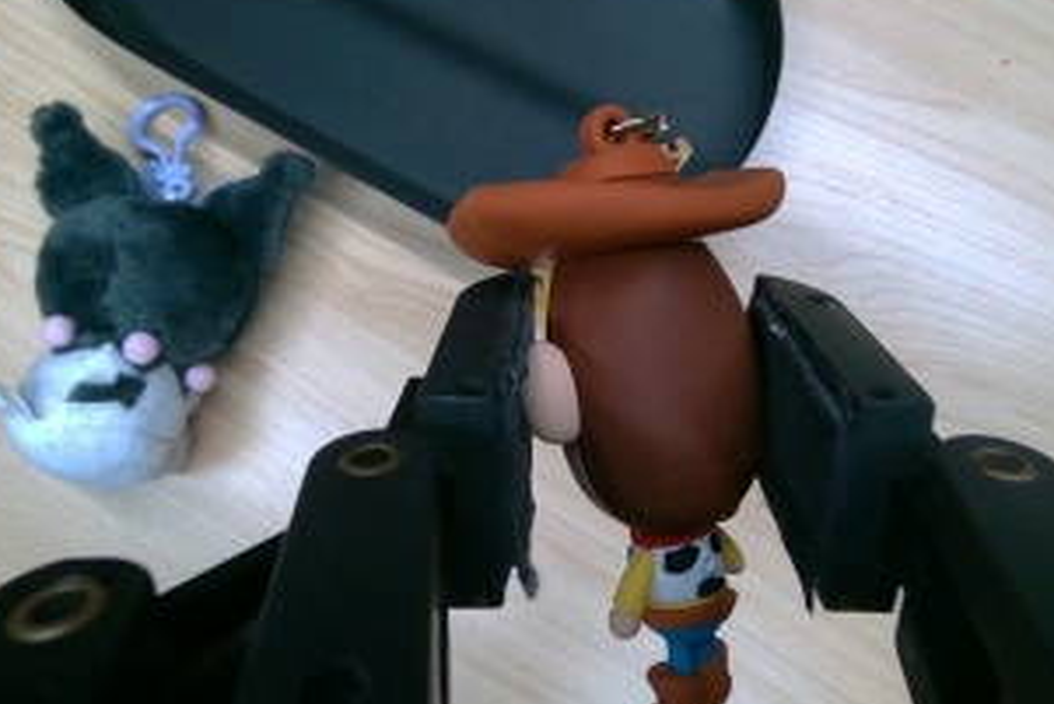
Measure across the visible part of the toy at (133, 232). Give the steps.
True span ~ 14.1 cm
Edges: (29, 457), (194, 101)
Apparent span = sqrt((194 - 29)**2 + (457 - 101)**2) = 392 px
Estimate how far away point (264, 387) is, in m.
0.289
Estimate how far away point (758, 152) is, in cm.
28.9
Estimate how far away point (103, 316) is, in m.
0.246
